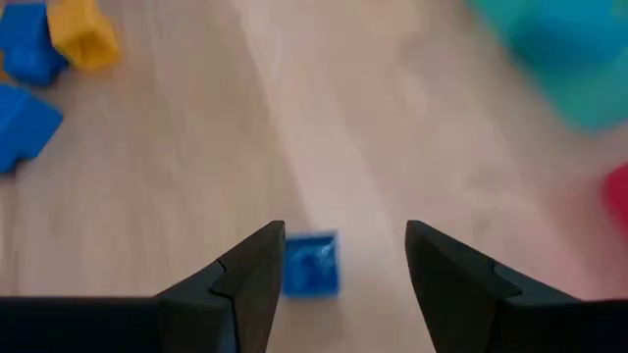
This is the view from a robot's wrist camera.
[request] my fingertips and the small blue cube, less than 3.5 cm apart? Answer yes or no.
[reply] No
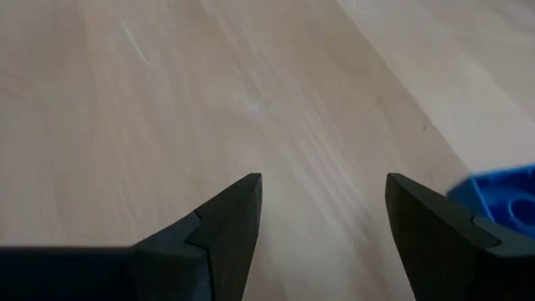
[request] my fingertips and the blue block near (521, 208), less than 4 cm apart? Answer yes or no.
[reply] No
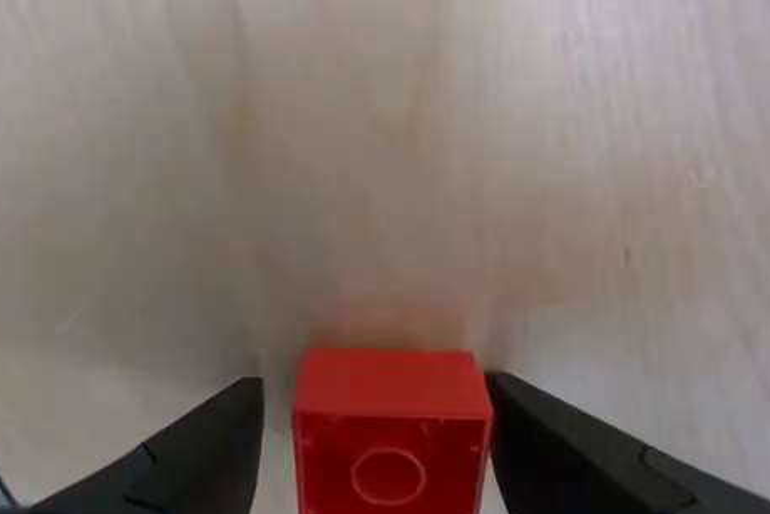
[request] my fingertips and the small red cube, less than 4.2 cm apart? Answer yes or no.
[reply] Yes
